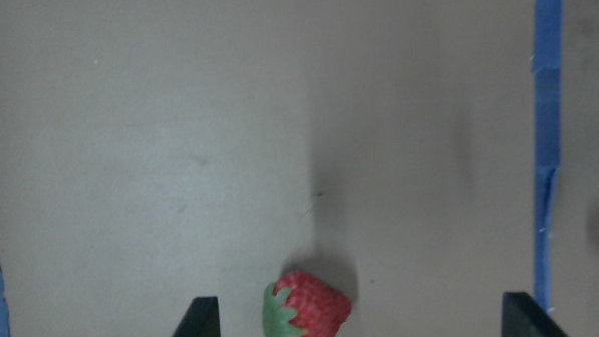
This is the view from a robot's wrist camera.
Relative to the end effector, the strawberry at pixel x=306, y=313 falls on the left.
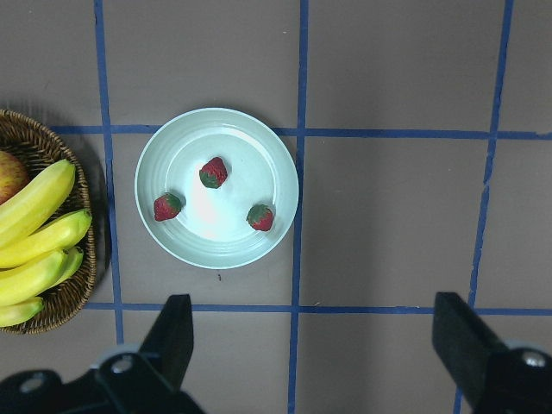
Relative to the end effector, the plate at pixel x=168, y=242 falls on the left.
